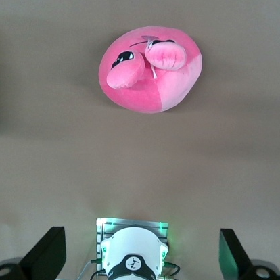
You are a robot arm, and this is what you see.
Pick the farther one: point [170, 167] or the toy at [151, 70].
The more distant is point [170, 167].
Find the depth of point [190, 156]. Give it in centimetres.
I'd say 61.6 cm.
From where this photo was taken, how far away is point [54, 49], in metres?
I'd estimate 0.532 m.
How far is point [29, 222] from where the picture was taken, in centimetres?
It's about 73.1 cm away.
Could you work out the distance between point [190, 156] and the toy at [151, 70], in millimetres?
My estimate is 293 mm.
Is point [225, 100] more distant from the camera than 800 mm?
No.
